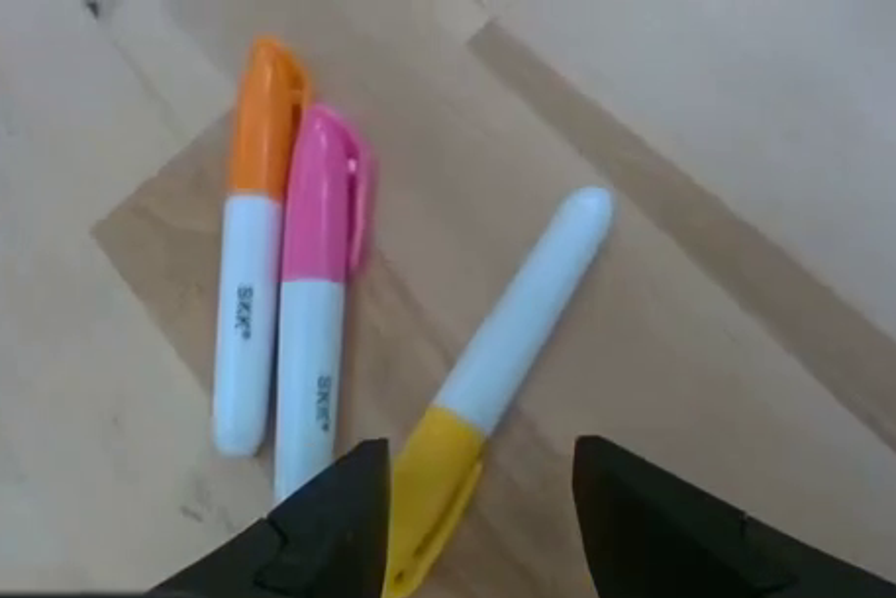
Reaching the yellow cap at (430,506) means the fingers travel 1.0 cm left, 0.8 cm down and 0.1 cm forward.
